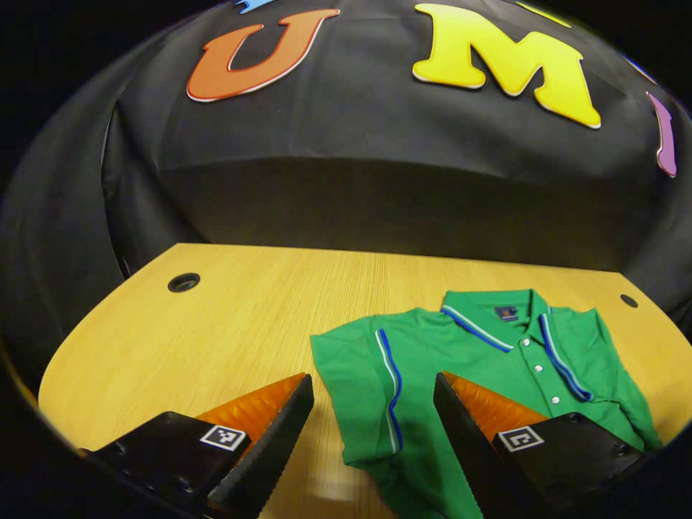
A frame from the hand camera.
How far away from the viewer does the point at (436,278) sit (cm)?
=> about 33.9 cm
Tell me how far into the scene the green polo shirt at (486,360) sits, measured from the camera. (Unit: cm)
=> about 18.4 cm
Tell me how far into the scene the point at (361,319) sits, measured from the camera. (Unit: cm)
=> about 26.2 cm
